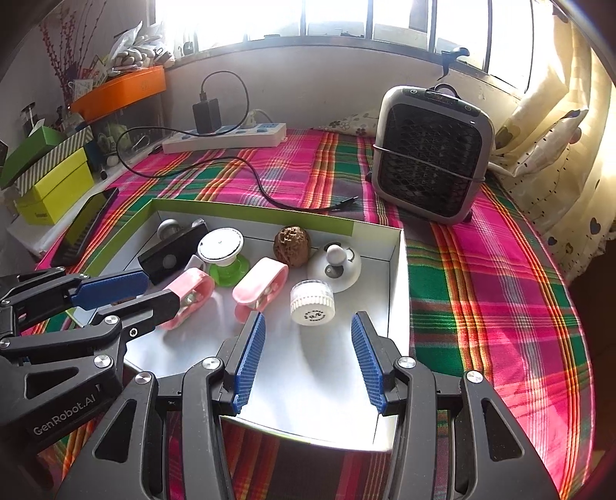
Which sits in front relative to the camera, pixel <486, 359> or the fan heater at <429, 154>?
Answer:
Pixel <486, 359>
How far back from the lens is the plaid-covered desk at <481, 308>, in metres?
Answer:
0.16 metres
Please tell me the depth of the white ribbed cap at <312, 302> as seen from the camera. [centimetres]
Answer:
13 centimetres
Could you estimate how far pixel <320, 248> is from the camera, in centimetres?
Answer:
18 centimetres
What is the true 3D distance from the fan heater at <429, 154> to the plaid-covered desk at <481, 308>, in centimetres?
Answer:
14 centimetres
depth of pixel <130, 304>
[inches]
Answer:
4 inches
